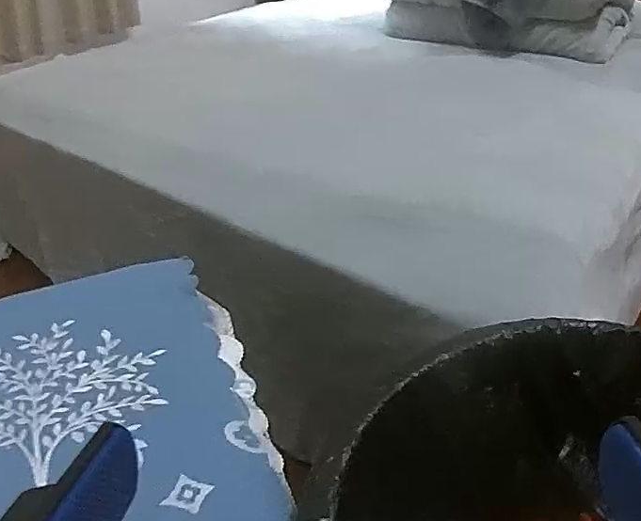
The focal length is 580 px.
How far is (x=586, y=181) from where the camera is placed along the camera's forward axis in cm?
72.8

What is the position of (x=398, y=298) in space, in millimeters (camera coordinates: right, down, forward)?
(82, 40, 601)

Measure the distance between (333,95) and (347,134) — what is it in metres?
0.216

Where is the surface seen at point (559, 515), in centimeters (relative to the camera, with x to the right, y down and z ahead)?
(18.4, 20.2, 39.4)

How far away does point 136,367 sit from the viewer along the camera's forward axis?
42.3 cm

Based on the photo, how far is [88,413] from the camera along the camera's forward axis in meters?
0.382

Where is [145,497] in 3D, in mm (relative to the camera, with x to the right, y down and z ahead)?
(-110, 145, 324)

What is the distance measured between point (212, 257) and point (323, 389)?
9.43 inches

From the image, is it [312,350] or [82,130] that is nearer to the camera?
[312,350]

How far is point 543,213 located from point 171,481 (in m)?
0.520

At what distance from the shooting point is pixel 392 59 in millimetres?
1361

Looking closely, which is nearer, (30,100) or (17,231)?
(30,100)

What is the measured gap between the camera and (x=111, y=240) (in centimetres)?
102.2

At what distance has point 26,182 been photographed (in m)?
1.231

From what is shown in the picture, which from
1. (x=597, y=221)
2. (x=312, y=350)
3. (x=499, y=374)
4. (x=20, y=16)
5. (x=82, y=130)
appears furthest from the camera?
(x=20, y=16)

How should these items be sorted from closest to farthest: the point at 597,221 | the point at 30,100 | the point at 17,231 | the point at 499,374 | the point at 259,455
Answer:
the point at 259,455, the point at 499,374, the point at 597,221, the point at 30,100, the point at 17,231

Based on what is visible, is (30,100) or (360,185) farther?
(30,100)

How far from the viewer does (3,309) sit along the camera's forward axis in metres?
0.484

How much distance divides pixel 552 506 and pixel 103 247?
3.021 feet

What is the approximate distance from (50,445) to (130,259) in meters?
0.667

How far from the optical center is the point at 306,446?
2.818 ft

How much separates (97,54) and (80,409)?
4.876ft

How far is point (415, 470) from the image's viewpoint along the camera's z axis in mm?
363
